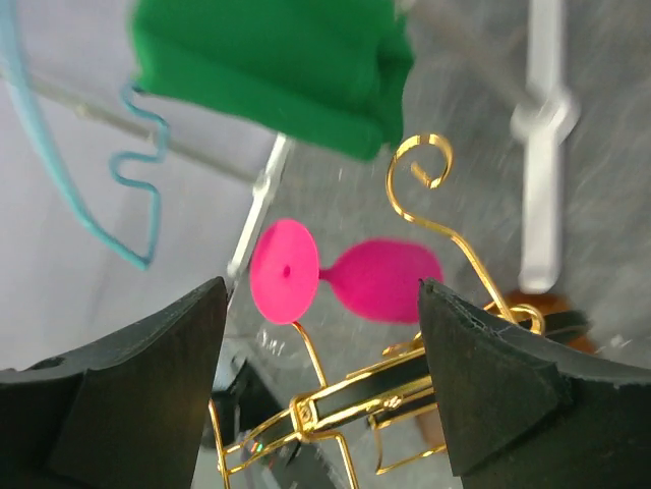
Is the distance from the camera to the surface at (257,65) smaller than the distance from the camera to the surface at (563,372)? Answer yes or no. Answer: No
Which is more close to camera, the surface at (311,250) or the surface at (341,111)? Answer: The surface at (311,250)
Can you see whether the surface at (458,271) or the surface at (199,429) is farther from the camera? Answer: The surface at (458,271)
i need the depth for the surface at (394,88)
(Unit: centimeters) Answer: 39.8cm
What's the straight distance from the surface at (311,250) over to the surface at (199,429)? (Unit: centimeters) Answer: 16.1cm
